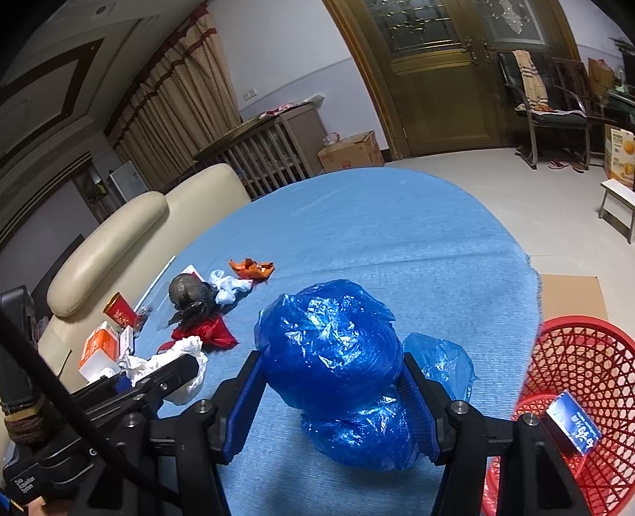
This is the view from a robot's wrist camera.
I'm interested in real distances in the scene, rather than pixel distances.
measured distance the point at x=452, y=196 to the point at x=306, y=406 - 38 cm
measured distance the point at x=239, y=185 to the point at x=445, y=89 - 206 cm
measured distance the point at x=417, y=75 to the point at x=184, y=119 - 276 cm
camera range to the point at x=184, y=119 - 271 cm
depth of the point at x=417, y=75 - 180 cm
